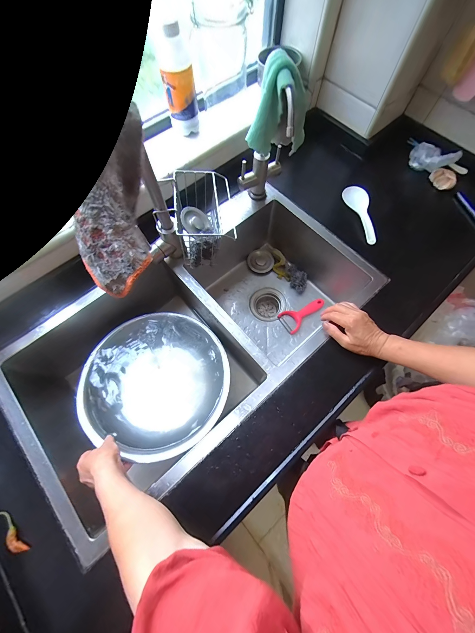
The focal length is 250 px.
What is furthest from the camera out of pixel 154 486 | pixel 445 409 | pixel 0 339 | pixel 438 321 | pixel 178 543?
pixel 0 339

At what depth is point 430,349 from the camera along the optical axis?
1.361 ft

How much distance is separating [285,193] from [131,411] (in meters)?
0.66

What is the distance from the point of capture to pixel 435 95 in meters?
0.61

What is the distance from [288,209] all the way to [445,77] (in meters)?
0.44

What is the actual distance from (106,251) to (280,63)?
1.202 feet

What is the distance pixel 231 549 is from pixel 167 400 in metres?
0.80

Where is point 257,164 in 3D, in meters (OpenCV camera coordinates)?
(0.046, -0.345, 0.559)

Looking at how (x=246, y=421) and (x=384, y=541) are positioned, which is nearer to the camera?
(x=384, y=541)

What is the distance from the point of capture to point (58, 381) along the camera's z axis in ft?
2.11

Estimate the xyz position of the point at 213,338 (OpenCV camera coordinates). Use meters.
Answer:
(-0.062, 0.055, 0.624)

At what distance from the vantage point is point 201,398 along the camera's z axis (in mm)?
559

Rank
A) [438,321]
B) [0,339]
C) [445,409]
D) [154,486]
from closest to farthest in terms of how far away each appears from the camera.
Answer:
[445,409], [154,486], [438,321], [0,339]

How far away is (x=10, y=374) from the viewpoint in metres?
0.51

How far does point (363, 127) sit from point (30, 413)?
1044 millimetres

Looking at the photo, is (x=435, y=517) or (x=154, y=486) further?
(x=154, y=486)

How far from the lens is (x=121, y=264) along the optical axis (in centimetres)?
25.1

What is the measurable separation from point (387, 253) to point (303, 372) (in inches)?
21.07

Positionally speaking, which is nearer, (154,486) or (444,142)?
(154,486)

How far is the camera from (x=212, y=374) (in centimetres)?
57.6

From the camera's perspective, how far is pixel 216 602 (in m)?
0.20

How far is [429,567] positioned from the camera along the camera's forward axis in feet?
0.51

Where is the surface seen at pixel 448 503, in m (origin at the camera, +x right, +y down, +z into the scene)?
(0.158, 0.141, 0.185)
